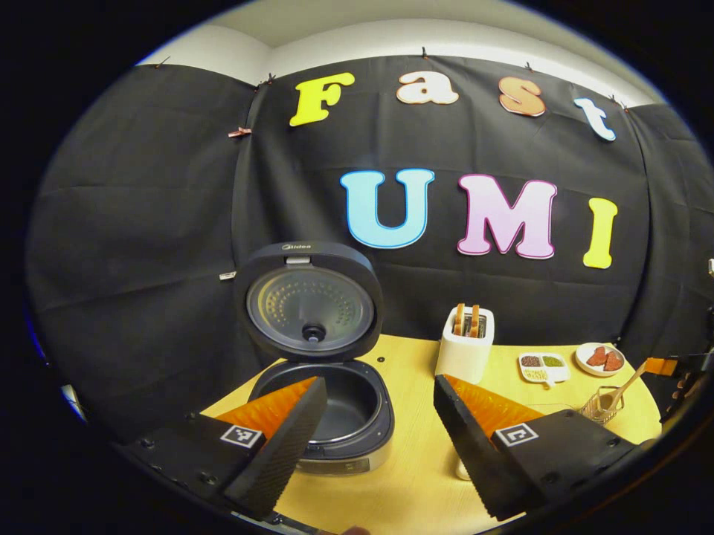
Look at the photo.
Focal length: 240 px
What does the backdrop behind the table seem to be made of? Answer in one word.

Fabric

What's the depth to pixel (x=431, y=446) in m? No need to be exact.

0.32 metres.

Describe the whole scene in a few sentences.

A wide, round fisheye view shows a light wooden table with an open rice cooker, a white toaster holding bread, and small dishes of food. Behind it hangs a black cloth decorated with large colourful letters. Two dark gripper fingers with orange parts reach in from the bottom of the view.

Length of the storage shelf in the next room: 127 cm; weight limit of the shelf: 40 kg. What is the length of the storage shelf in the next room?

127 cm

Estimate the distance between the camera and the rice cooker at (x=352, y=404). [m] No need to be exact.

0.40 metres.

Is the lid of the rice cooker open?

Yes, it's open.

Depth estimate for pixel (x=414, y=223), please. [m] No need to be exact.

0.76 metres.

